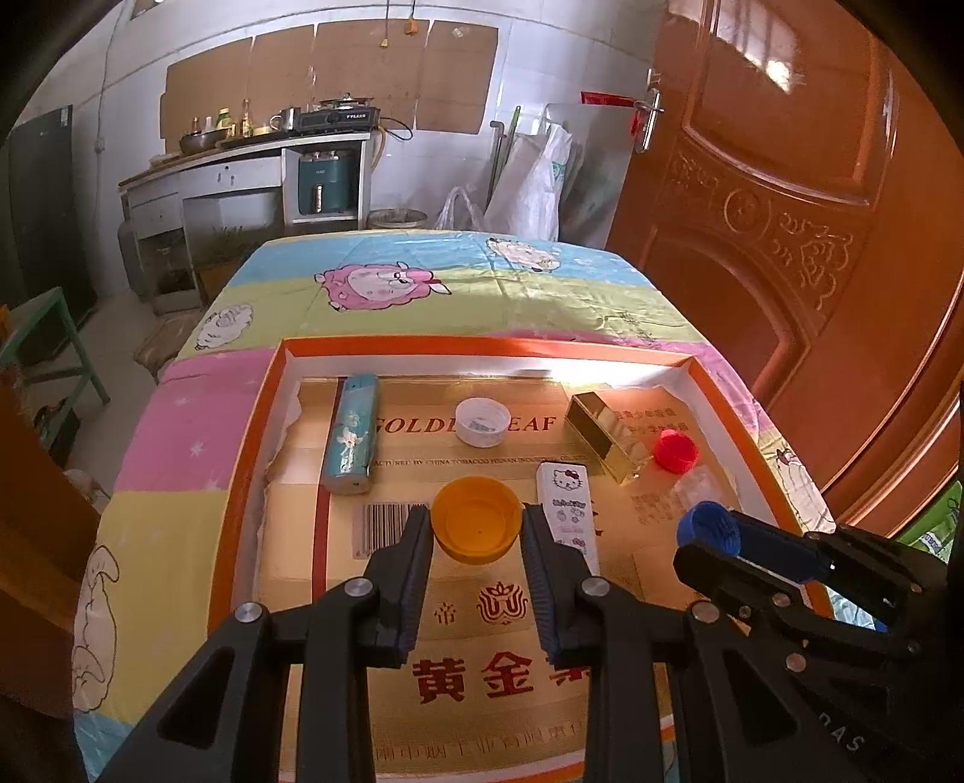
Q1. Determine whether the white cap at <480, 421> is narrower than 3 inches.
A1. yes

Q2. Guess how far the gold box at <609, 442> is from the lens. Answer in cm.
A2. Close to 19.8 centimeters.

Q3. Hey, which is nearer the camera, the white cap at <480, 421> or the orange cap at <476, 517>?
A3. That's the orange cap.

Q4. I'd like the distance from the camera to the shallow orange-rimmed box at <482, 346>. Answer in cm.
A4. The shallow orange-rimmed box at <482, 346> sits about 23.0 centimeters away.

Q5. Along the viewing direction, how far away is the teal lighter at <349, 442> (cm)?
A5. Estimated at 17.5 centimeters.

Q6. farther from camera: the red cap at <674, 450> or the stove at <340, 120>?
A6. The stove is further.

